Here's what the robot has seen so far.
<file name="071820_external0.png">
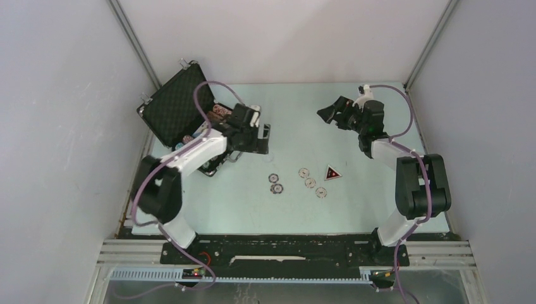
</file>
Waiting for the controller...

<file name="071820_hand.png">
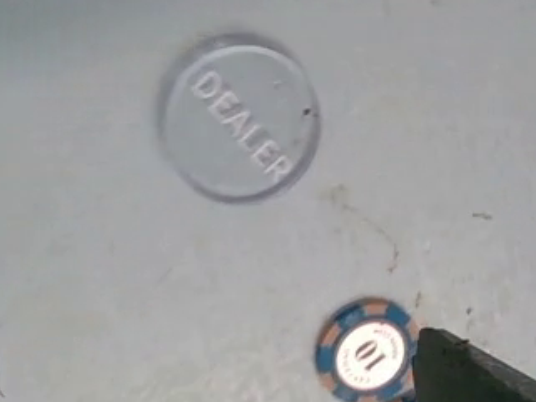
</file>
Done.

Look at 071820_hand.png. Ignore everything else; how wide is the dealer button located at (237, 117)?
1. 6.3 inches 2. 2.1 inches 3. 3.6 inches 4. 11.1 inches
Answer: 2.
